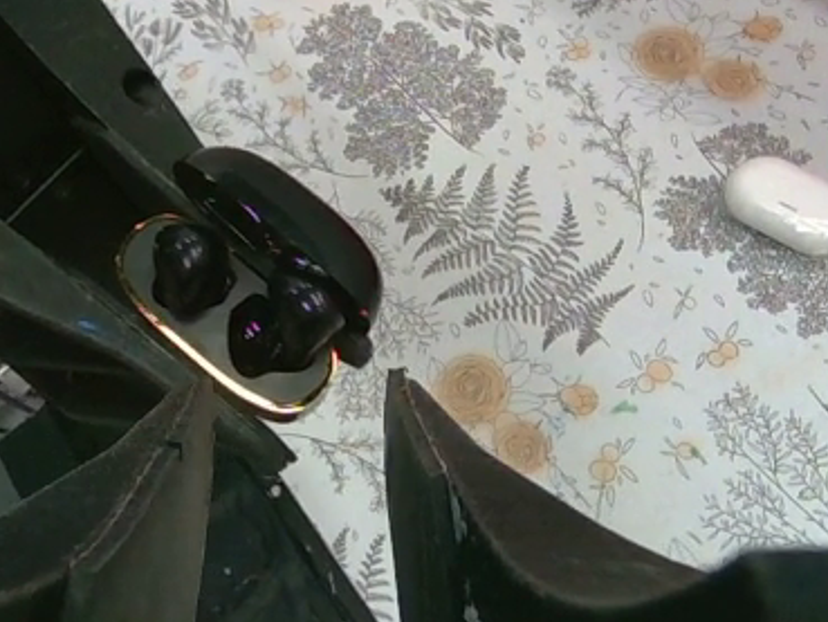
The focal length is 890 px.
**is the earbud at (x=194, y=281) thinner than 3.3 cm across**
yes

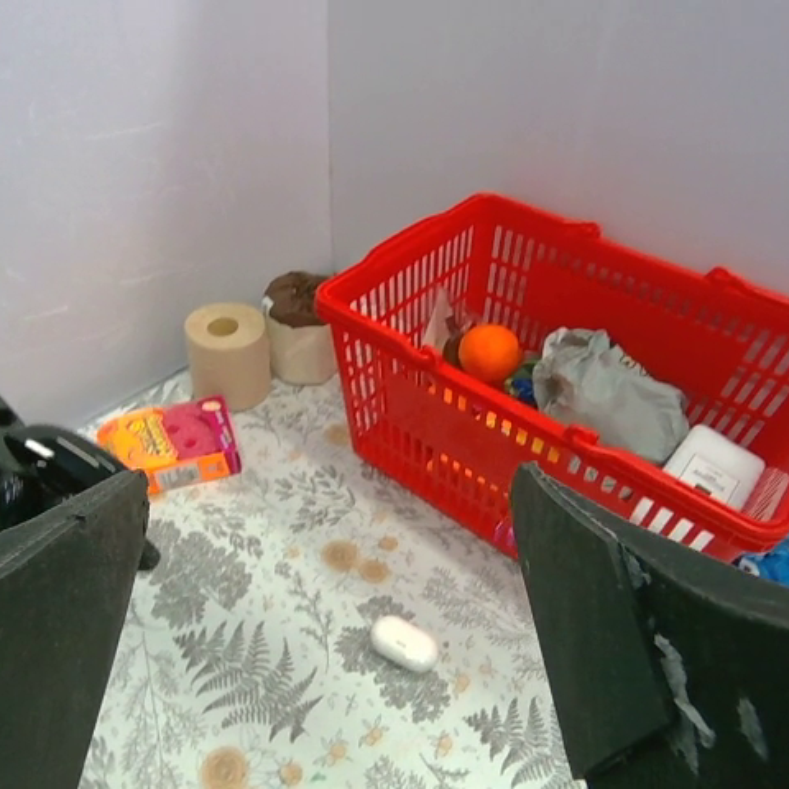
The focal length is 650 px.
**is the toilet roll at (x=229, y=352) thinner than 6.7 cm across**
no

